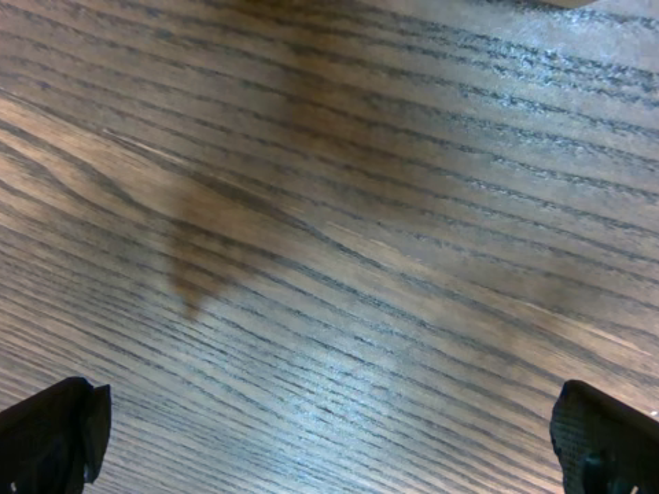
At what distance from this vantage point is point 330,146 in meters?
0.10

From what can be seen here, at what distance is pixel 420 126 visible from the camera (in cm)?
9.9

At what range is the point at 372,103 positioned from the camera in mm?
98

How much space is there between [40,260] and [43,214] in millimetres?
13

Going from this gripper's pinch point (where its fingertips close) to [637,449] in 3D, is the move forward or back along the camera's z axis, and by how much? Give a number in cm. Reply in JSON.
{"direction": "back", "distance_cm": 2.5}

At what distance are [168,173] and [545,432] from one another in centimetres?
12.1

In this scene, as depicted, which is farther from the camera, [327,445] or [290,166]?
[327,445]

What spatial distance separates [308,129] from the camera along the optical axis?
0.331 ft

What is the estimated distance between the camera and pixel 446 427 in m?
0.12

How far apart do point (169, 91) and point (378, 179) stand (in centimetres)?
5.2

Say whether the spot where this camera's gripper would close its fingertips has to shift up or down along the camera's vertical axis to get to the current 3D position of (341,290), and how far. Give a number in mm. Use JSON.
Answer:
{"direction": "up", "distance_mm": 23}

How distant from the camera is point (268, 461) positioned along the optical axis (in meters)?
0.14

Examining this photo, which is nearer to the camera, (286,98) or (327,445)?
(286,98)

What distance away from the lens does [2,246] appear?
11.7cm

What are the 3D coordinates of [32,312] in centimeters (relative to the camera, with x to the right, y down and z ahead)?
(-8.5, 1.9, 12.4)

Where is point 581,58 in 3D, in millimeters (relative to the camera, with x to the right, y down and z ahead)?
(51, -38, 92)

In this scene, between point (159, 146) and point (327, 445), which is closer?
point (159, 146)

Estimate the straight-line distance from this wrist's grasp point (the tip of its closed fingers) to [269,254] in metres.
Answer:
0.04

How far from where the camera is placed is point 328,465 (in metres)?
0.13

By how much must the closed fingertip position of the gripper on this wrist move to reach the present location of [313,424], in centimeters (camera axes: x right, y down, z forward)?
(-0.1, 1.7, 3.3)

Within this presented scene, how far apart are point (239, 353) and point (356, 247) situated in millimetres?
45

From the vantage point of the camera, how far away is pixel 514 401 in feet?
0.39

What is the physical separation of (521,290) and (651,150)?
4.0 cm

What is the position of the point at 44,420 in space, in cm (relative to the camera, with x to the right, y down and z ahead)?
(-4.9, 3.0, 7.5)

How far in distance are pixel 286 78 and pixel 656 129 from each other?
0.08 metres
